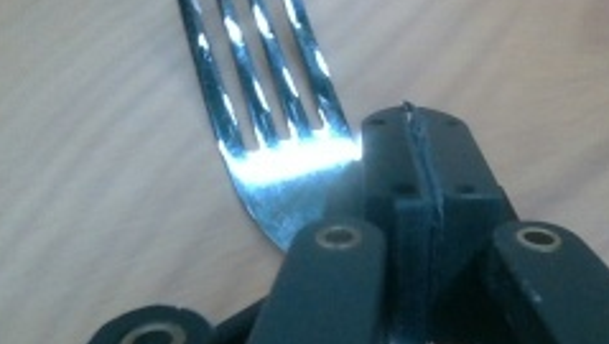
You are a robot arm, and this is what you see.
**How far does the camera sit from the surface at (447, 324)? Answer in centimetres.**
8.4 centimetres.

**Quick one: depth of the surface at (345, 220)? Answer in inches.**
3.2 inches.

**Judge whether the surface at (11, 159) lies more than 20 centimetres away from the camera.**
No.

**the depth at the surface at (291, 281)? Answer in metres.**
0.069 metres.

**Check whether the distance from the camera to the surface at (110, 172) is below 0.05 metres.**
No.

